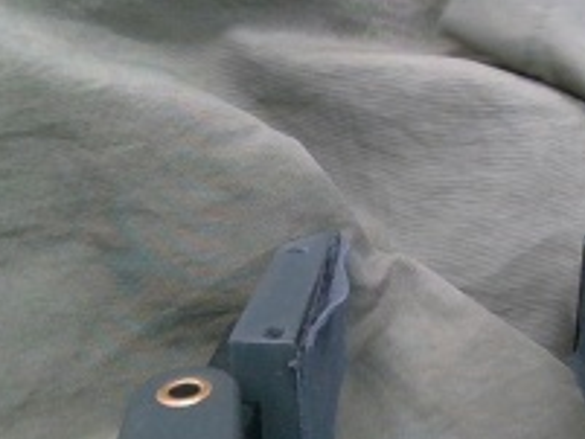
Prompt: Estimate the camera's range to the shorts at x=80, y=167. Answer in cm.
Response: 11.7

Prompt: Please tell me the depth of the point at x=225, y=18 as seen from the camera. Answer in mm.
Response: 142

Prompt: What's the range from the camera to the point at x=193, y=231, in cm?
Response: 10.8

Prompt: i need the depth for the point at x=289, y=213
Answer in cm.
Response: 10.9

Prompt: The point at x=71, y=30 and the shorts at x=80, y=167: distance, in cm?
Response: 3.3

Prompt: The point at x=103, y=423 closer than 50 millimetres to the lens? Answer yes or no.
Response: No

